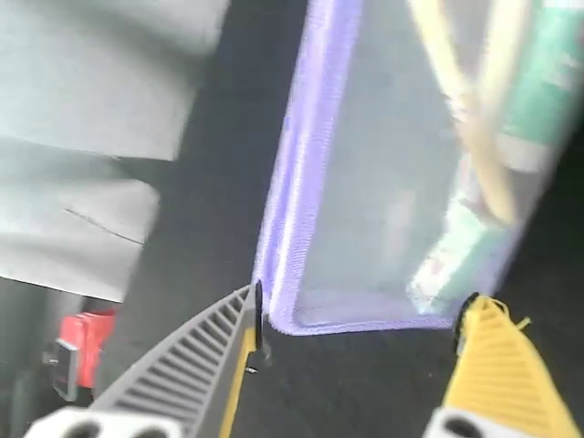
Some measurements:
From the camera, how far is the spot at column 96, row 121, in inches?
17.9 in
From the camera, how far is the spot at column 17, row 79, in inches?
17.4 in
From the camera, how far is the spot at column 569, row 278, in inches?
8.1 in
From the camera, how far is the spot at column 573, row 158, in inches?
8.1 in
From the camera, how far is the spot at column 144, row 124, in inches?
18.4 in
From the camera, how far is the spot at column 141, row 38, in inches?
16.9 in
